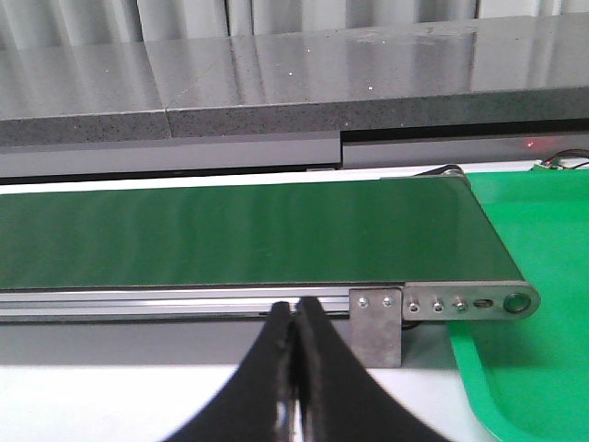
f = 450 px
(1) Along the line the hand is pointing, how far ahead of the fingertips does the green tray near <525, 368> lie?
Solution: 153 mm
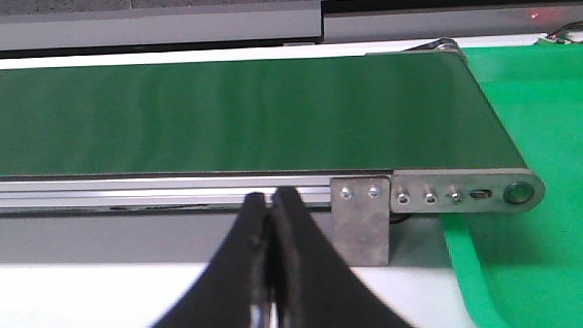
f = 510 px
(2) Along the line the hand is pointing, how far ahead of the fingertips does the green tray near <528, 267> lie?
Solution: 152 mm
